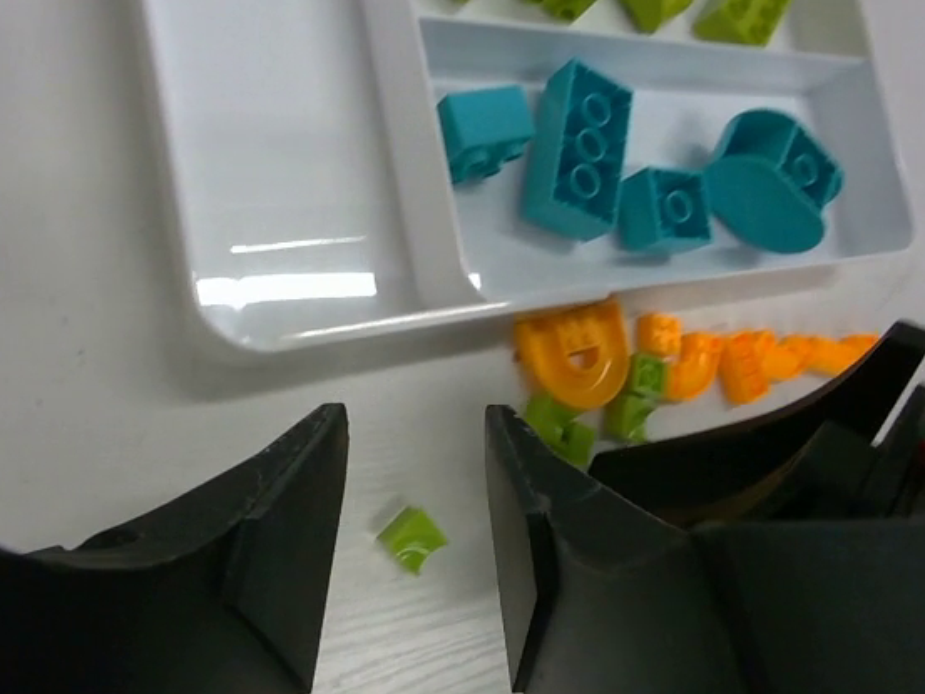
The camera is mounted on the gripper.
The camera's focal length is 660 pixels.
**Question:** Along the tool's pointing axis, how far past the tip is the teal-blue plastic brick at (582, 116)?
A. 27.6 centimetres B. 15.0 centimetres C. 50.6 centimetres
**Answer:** B

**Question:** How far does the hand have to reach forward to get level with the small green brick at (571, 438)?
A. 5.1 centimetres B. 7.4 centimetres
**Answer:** A

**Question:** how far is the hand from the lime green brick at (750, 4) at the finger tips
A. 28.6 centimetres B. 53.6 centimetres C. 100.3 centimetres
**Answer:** A

